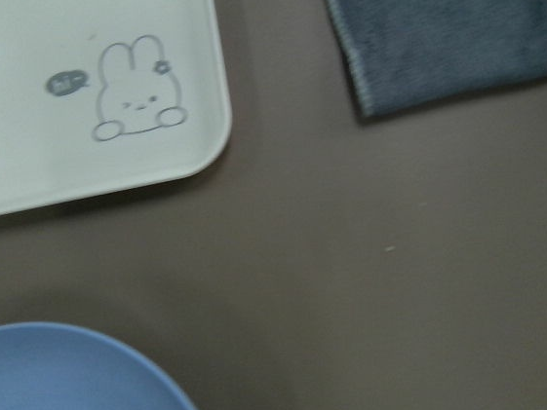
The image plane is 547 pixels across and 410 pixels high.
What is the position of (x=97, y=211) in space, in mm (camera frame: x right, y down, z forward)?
(-108, 4, 282)

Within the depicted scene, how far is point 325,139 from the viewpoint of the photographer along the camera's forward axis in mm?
270

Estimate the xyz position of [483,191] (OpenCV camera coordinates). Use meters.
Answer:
(0.121, -0.008, 0.255)

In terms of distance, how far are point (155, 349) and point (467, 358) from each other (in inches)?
6.95

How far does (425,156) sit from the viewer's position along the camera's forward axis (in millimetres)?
262

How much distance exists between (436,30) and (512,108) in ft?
0.209

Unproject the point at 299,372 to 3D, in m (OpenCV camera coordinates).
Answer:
(0.015, 0.094, 0.256)

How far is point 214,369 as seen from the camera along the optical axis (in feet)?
0.860

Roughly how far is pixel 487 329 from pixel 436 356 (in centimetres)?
3.2

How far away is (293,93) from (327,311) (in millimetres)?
132

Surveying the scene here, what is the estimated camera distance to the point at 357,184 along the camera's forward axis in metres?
0.265

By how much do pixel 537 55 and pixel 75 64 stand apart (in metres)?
0.282

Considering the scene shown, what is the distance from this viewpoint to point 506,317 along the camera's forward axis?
0.807 ft

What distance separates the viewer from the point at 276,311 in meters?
0.262

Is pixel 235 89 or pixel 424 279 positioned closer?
pixel 424 279

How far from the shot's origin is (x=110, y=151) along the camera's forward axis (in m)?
0.284

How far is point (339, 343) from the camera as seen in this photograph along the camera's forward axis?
256mm

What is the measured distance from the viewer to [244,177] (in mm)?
273

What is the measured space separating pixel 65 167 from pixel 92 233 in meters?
0.046

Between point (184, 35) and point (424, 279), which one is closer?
point (424, 279)
